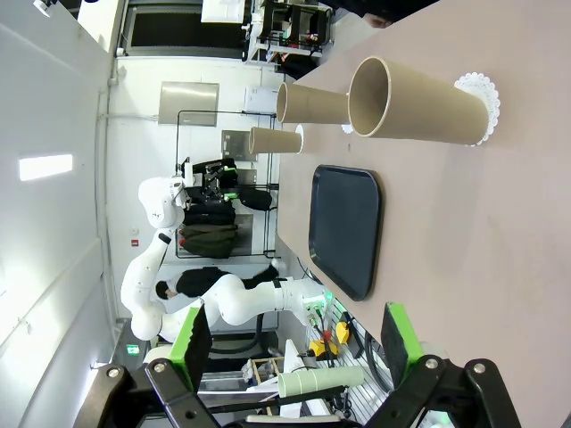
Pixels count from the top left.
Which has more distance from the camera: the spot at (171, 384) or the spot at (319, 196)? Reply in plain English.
For the spot at (319, 196) versus the spot at (171, 384), the deeper object is the spot at (319, 196).
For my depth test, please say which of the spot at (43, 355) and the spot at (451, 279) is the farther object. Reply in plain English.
Comparing the spot at (43, 355) with the spot at (451, 279), the object at greater depth is the spot at (43, 355).
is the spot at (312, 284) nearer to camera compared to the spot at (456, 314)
No
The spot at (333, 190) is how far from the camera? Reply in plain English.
The depth of the spot at (333, 190) is 77.3 centimetres.
